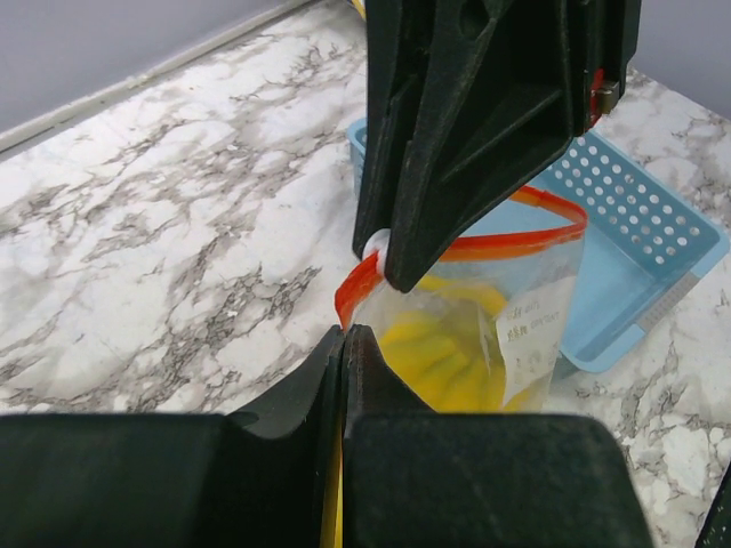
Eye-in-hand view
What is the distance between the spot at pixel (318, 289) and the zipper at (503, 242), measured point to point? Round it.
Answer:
Approximately 25 centimetres.
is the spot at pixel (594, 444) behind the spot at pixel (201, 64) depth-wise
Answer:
No.
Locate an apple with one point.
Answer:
Not found.
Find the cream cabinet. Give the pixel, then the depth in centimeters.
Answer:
Not visible.
